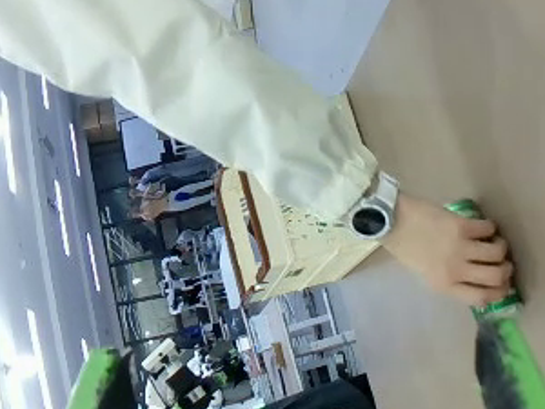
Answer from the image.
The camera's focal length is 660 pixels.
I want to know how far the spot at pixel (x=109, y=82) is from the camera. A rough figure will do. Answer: About 61 cm from the camera.
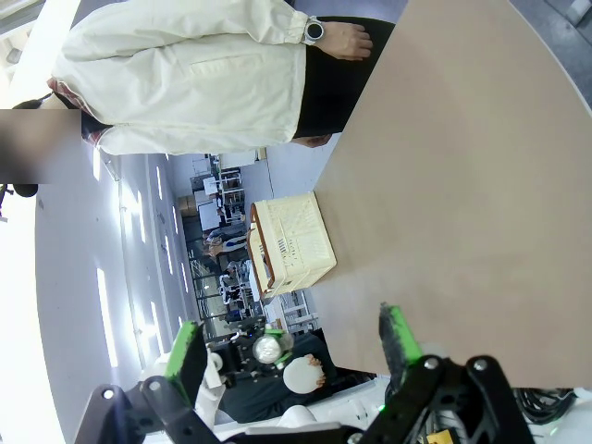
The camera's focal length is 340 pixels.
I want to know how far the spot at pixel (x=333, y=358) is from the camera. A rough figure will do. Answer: About 123 cm from the camera.
